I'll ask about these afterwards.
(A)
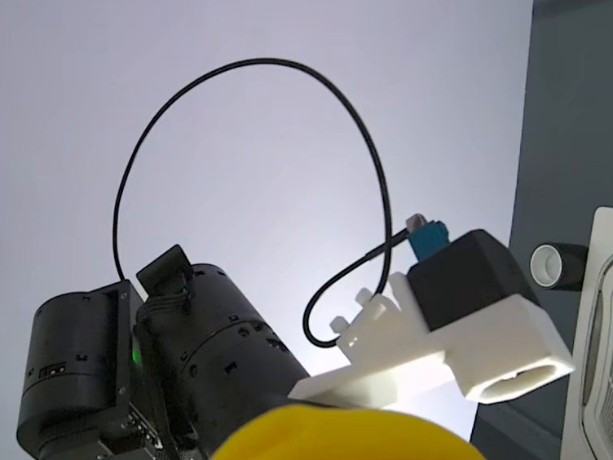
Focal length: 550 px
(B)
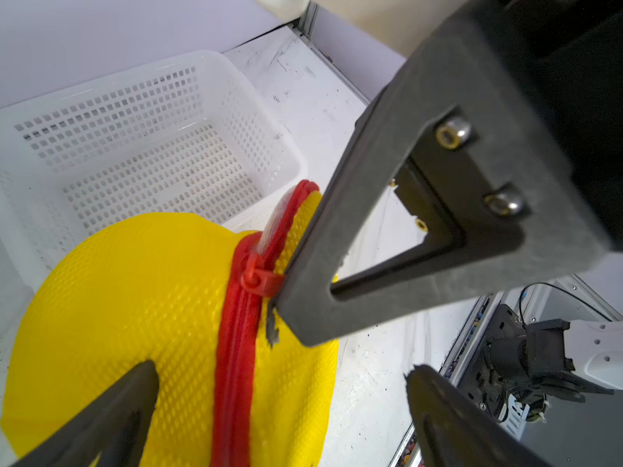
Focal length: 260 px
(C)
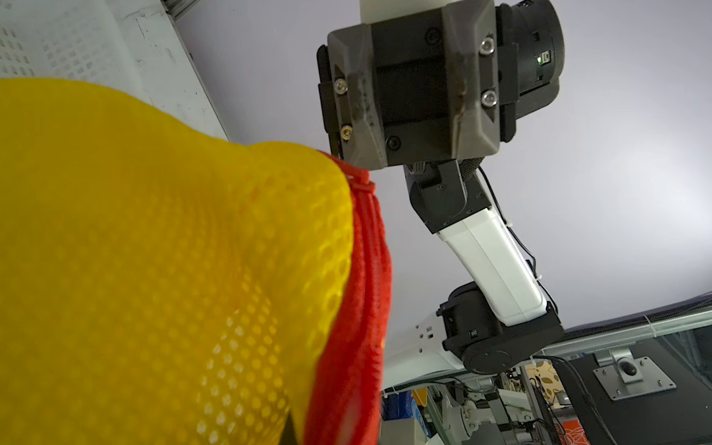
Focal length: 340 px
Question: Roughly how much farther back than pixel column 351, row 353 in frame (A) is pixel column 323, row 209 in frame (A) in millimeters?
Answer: 618 mm

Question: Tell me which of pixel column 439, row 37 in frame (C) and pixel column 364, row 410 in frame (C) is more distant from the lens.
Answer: pixel column 439, row 37 in frame (C)

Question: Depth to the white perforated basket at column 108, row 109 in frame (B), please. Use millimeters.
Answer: 352 mm

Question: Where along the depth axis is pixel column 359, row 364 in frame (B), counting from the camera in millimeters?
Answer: 424 mm

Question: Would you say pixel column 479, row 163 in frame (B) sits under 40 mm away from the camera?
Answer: no

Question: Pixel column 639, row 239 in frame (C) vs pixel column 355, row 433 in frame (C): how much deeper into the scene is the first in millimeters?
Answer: 638 mm

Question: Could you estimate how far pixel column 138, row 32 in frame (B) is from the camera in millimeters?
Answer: 393 mm

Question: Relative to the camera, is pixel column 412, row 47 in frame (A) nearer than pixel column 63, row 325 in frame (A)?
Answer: no

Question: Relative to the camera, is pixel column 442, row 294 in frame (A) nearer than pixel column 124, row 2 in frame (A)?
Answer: yes

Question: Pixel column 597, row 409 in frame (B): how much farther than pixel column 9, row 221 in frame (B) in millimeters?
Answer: 293 mm

